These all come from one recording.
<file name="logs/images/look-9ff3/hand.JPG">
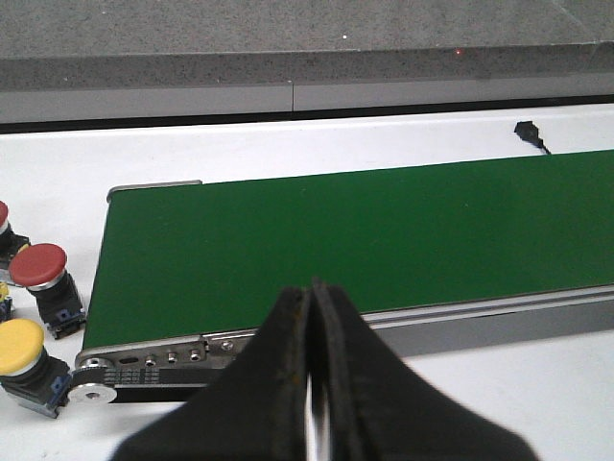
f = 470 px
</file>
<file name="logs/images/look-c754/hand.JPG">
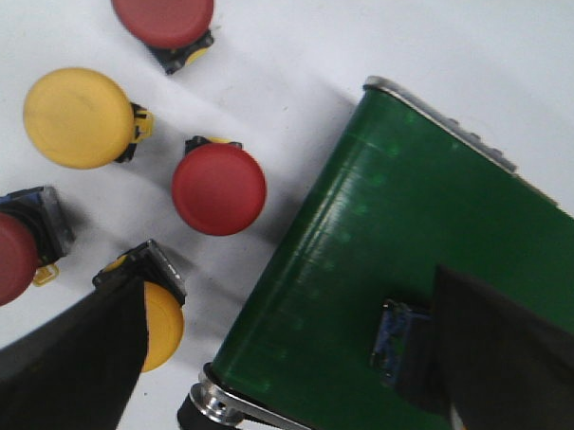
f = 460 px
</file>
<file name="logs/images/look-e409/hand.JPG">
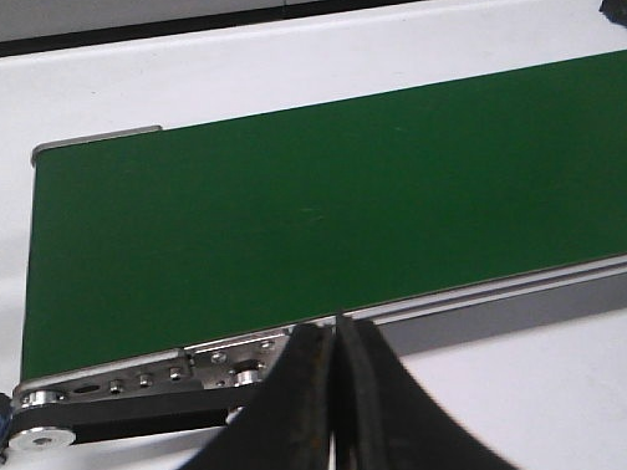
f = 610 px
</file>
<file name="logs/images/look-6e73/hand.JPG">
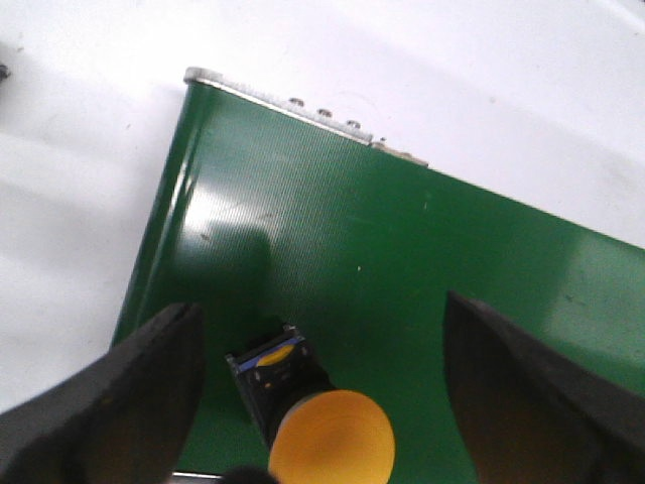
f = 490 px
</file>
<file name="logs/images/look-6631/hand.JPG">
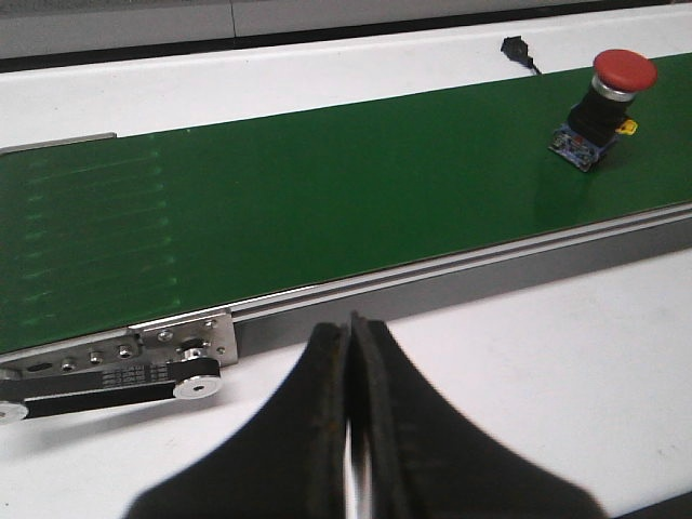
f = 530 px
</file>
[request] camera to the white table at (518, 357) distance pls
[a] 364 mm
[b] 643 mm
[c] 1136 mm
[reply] [a] 364 mm
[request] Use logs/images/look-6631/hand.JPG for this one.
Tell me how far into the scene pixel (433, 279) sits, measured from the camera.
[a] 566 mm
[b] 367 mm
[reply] [b] 367 mm
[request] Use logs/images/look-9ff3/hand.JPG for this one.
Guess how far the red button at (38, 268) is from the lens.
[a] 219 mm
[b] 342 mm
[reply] [b] 342 mm
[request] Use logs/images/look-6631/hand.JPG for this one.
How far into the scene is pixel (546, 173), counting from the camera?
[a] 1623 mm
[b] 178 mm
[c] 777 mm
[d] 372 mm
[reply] [d] 372 mm
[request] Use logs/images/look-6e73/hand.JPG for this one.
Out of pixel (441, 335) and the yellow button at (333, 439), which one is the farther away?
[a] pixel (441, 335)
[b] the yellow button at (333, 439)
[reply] [a] pixel (441, 335)
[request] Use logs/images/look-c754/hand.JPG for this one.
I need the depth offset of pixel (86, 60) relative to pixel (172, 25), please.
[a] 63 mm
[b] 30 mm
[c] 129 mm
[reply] [a] 63 mm
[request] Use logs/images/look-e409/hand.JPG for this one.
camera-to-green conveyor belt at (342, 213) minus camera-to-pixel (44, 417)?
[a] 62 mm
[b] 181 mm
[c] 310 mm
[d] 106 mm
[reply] [a] 62 mm
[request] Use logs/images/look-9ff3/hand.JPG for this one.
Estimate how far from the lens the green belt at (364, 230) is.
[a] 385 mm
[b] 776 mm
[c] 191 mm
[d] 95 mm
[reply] [a] 385 mm
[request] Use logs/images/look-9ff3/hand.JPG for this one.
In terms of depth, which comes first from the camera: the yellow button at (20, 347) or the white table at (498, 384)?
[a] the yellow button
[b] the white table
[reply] [a] the yellow button
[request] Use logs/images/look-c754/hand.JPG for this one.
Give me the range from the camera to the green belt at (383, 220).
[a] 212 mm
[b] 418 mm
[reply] [a] 212 mm
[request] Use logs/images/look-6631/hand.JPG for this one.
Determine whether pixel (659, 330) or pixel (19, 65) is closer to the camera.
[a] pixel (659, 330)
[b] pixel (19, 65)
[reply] [a] pixel (659, 330)
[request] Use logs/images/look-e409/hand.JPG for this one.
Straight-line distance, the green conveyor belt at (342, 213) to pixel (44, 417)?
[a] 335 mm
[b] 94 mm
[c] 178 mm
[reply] [c] 178 mm
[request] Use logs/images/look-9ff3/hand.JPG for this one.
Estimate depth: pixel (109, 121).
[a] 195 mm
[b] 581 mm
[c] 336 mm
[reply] [b] 581 mm
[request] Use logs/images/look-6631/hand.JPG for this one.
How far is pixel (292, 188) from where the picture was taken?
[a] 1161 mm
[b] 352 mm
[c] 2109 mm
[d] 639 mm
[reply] [b] 352 mm
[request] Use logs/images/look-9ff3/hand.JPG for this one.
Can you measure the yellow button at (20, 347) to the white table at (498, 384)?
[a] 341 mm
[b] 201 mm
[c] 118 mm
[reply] [a] 341 mm
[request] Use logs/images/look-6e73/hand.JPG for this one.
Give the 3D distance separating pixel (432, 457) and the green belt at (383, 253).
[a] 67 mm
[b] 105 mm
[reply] [b] 105 mm
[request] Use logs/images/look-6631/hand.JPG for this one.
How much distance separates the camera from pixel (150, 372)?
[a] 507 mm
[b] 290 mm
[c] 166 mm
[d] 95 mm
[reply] [b] 290 mm
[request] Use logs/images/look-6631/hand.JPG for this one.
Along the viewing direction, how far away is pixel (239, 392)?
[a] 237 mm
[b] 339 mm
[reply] [b] 339 mm
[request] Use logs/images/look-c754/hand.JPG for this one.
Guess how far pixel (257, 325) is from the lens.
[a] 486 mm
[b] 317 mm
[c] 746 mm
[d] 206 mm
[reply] [d] 206 mm
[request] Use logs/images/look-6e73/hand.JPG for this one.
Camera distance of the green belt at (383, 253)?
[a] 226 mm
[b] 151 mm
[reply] [a] 226 mm
